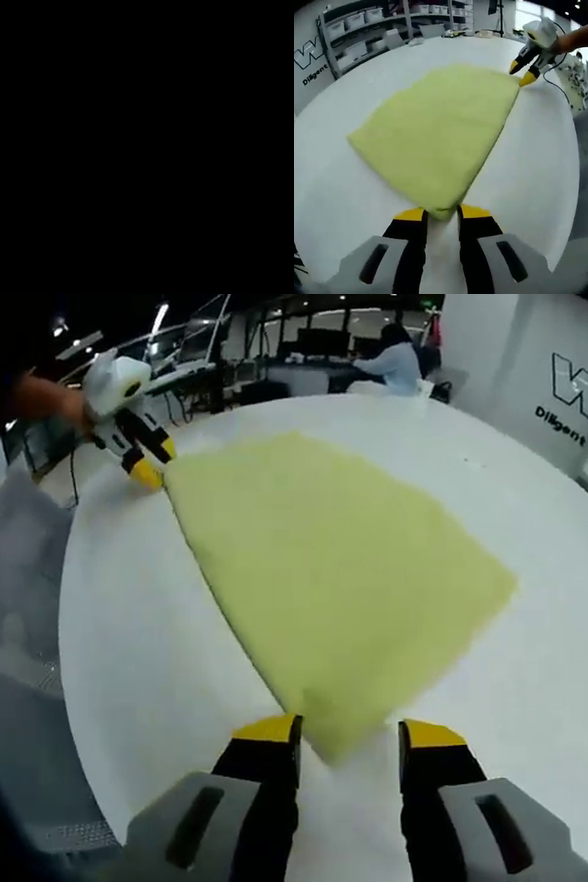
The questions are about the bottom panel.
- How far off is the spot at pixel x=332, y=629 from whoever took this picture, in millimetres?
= 154
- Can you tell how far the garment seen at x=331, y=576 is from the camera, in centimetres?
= 17.8
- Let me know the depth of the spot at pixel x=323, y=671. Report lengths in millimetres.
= 138
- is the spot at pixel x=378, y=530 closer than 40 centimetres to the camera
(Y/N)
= Y
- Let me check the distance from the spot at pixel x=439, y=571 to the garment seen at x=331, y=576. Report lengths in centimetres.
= 8.1
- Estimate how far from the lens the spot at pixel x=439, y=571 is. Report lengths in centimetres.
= 17.0
